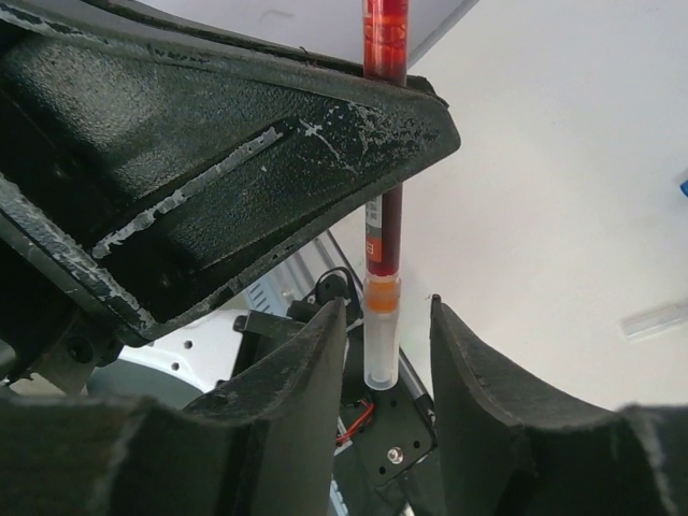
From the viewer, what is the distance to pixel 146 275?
0.10 m

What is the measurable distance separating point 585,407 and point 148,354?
33.2cm

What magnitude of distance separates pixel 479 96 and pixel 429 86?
38.5 cm

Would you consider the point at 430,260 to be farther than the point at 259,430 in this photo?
Yes

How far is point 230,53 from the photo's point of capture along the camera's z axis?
9.0cm

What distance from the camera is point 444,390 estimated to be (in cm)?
9.7

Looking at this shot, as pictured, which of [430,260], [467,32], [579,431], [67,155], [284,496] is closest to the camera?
[579,431]

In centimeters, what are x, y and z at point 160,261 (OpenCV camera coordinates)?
(-4.1, 0.1, 10.9)

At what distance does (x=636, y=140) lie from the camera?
357 mm

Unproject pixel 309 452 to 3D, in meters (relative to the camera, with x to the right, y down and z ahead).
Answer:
(-0.005, 0.030, 0.072)

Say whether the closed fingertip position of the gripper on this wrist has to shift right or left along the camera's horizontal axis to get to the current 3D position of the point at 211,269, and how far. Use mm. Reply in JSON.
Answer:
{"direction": "left", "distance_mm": 46}

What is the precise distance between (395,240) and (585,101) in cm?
36.1

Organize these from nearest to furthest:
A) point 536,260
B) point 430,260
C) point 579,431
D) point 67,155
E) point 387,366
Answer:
point 579,431 → point 67,155 → point 387,366 → point 536,260 → point 430,260

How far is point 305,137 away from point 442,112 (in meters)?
0.03

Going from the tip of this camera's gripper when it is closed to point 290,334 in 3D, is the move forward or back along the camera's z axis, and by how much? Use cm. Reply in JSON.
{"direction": "forward", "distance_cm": 17.3}

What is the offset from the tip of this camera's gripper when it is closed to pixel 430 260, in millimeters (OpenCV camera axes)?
(69, -14, 290)

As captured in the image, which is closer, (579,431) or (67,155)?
(579,431)

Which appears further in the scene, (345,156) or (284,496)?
(345,156)

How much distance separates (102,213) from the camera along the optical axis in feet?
0.33

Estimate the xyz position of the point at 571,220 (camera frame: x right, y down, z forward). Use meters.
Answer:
(0.191, -0.031, 0.371)

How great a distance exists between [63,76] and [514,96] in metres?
0.42

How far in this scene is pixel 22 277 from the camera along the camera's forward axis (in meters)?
0.10

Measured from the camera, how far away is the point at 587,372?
334mm

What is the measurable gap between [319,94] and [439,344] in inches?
2.43

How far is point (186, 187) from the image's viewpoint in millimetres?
102

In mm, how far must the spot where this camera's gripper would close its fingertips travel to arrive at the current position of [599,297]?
269

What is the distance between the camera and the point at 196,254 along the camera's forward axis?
114 millimetres
